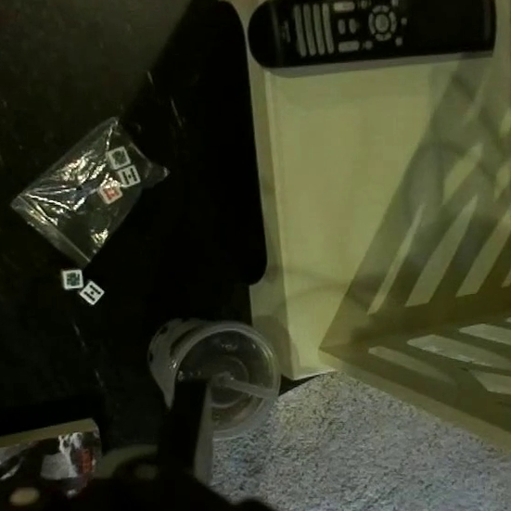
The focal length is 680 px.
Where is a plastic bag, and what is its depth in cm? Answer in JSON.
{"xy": [76, 203], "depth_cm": 59.9}
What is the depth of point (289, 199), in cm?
59.3
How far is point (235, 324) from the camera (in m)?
0.51
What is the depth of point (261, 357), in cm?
53.0
